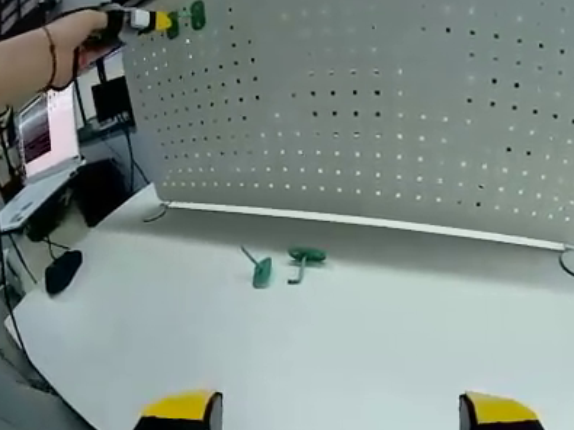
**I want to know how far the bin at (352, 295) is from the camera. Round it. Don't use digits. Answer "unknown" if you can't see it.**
unknown

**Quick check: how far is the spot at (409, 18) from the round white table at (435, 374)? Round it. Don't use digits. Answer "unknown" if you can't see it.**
thirty-five centimetres

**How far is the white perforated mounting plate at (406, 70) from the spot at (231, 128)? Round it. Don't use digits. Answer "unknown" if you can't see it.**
twenty-five centimetres

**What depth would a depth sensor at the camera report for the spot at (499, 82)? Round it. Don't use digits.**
twenty-five centimetres

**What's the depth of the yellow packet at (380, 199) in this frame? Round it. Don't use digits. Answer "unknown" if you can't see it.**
unknown

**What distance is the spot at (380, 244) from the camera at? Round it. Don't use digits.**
thirty-seven centimetres

